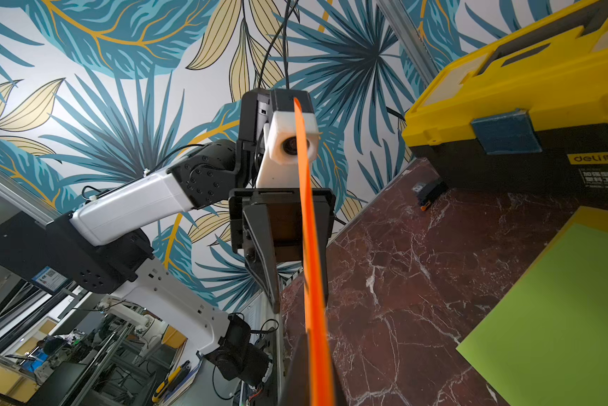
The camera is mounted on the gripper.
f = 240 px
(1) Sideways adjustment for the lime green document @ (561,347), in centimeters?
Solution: 25.5cm to the right
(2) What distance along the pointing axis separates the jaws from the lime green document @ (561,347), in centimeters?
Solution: 9.8cm
